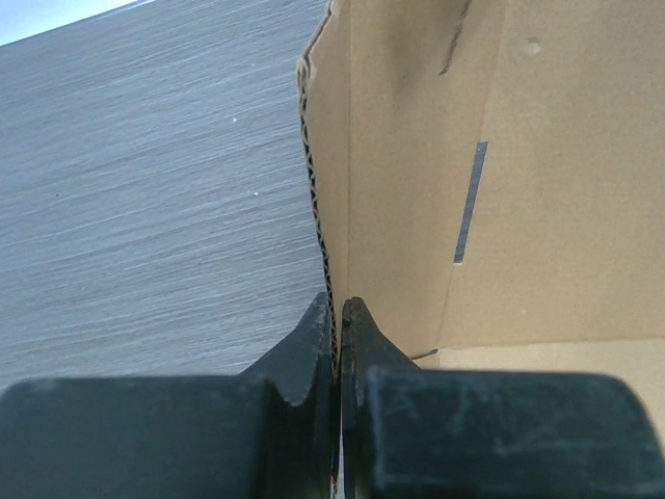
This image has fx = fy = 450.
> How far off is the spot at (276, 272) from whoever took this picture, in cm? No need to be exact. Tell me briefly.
Looks like 34 cm.
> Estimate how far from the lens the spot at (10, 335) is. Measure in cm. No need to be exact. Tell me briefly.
Around 38 cm.
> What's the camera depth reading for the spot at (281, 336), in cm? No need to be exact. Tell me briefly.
Depth: 33 cm.
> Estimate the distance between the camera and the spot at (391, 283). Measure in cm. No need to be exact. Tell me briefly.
The spot at (391, 283) sits about 20 cm away.
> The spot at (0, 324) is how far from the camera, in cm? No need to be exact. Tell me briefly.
I'd estimate 38 cm.
